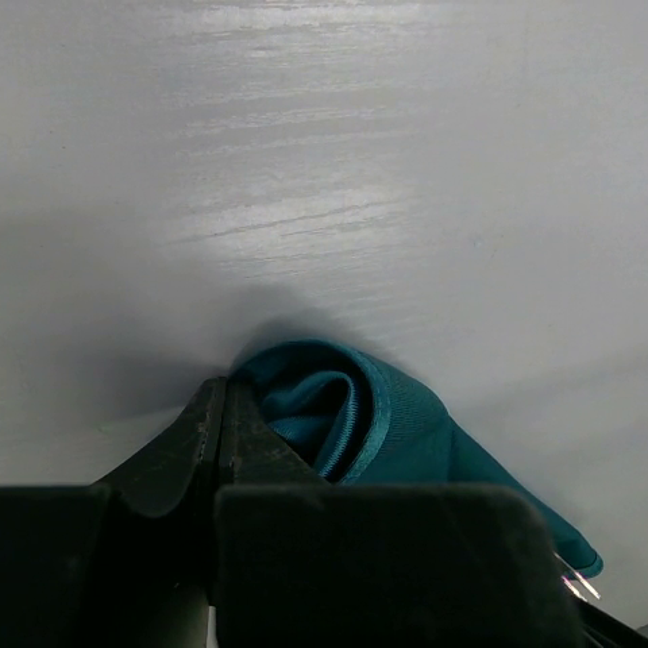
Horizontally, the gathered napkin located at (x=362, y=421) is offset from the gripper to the right.
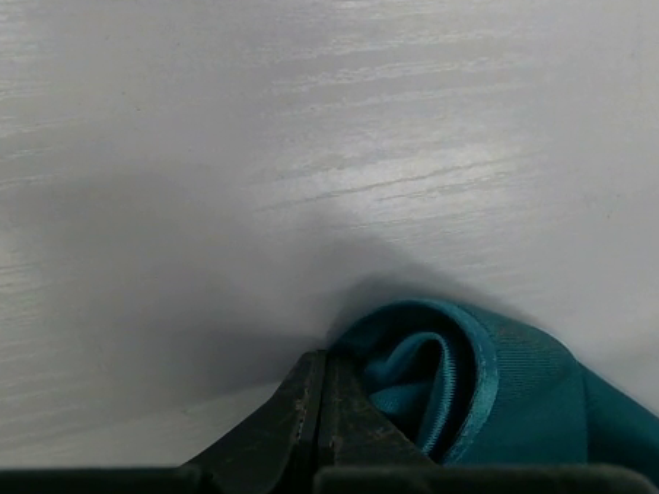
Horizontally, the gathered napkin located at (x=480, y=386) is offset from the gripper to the right.
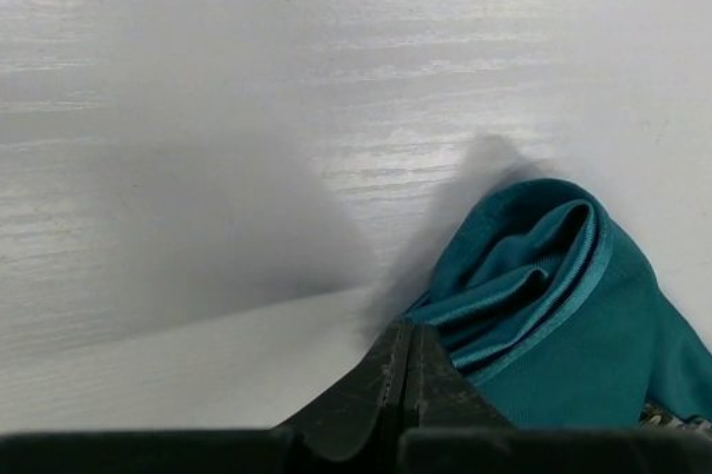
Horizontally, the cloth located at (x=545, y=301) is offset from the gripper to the right.
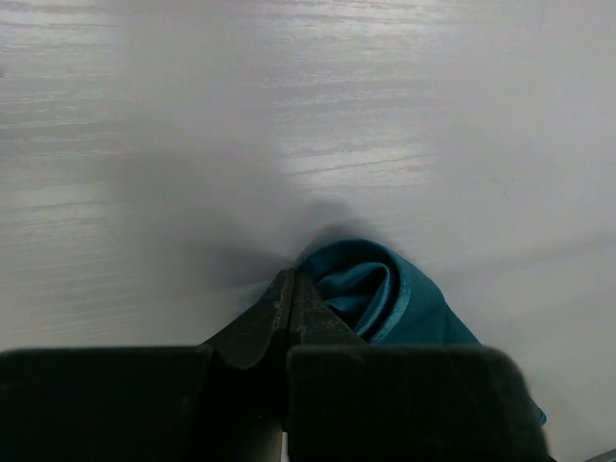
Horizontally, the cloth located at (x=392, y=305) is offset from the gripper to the right.
